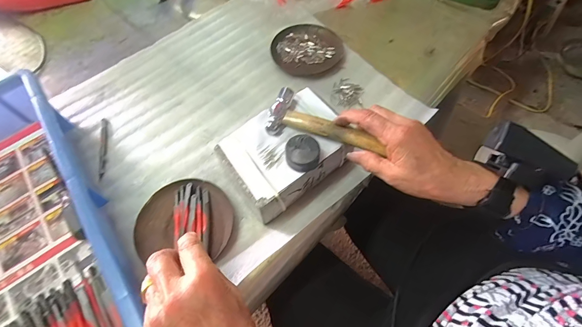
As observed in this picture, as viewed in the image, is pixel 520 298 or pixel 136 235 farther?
pixel 136 235

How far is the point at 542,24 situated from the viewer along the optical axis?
1.030m

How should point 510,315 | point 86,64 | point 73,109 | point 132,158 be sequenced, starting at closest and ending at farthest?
point 510,315
point 132,158
point 73,109
point 86,64

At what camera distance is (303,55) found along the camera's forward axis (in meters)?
0.498

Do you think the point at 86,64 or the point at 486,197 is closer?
the point at 486,197

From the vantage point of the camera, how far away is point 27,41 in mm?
564

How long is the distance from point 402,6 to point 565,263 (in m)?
0.463

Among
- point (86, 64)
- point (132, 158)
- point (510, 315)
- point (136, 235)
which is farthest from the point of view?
point (86, 64)

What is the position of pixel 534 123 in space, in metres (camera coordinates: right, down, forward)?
(0.855, -0.142, 1.066)

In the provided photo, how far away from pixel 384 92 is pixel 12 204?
533mm

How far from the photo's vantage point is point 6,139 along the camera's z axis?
448 mm

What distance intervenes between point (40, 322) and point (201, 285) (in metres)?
0.179

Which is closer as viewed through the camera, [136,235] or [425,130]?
[425,130]

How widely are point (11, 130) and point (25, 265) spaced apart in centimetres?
21.4

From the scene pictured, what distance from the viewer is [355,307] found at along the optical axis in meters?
0.415

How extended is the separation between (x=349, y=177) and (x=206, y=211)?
181 millimetres

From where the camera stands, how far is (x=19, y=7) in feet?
1.960

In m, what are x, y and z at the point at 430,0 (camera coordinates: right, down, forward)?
(0.254, -0.299, 0.554)

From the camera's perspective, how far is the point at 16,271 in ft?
1.160

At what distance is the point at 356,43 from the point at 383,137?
0.274 metres

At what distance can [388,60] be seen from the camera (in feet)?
1.611

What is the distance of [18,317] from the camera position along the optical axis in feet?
0.905

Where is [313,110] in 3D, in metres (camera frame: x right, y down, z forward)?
(0.027, -0.066, 0.375)
